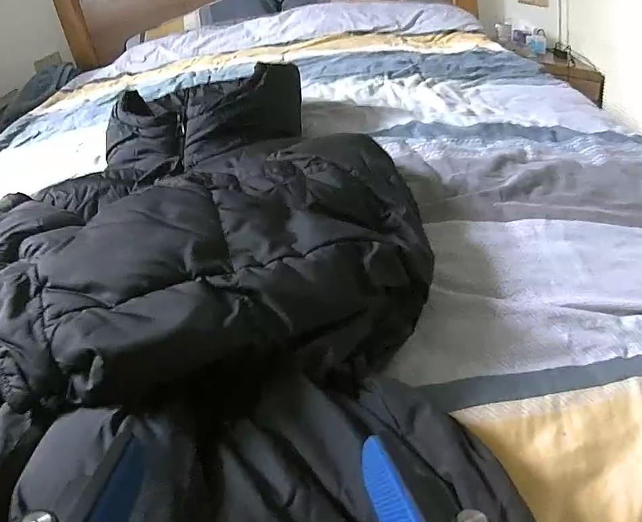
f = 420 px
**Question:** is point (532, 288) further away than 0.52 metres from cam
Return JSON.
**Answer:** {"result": false}

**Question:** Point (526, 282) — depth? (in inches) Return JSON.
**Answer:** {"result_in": 13.0}

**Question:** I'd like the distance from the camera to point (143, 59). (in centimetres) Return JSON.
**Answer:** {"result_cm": 136.6}

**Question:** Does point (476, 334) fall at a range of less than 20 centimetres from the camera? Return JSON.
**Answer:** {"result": false}

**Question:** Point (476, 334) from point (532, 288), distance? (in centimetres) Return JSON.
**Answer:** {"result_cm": 7.9}

